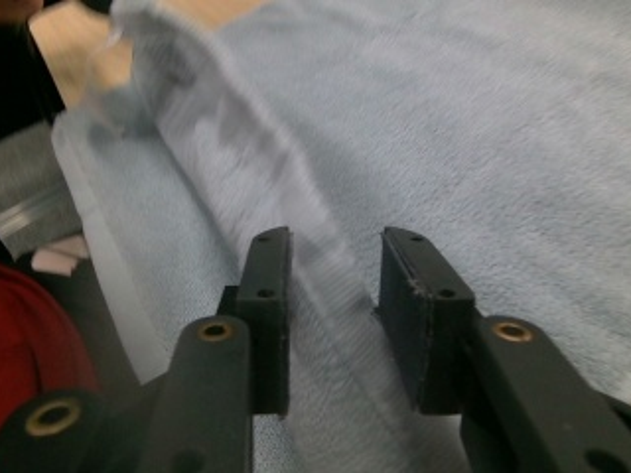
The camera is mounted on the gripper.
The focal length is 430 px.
Measured from the camera, the closer of the point at <588, 251> and the point at <448, 174> is the point at <588, 251>.
Measured from the camera, the point at <320, 412> is 0.137 metres away.
The depth of the point at <464, 269> is 0.183 metres.
From the point at <527, 192> to the point at <588, 251> it is 0.038 metres.
